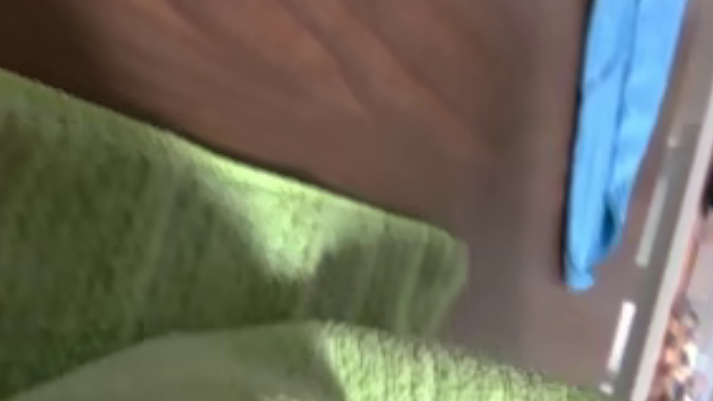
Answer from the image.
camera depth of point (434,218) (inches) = 14.0
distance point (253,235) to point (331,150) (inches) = 2.0
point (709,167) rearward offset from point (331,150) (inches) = 34.8
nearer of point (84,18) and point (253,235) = point (84,18)
